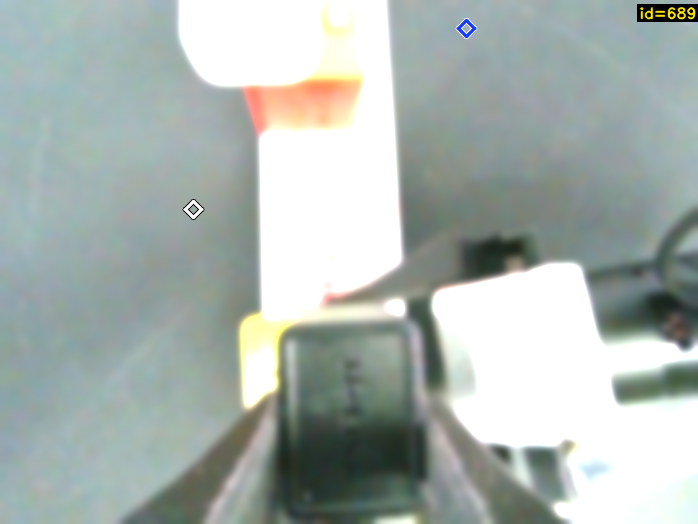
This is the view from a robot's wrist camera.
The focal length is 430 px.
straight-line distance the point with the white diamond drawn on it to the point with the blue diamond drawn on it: 233 mm
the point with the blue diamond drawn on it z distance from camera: 310 mm
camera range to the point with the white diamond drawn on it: 274 mm
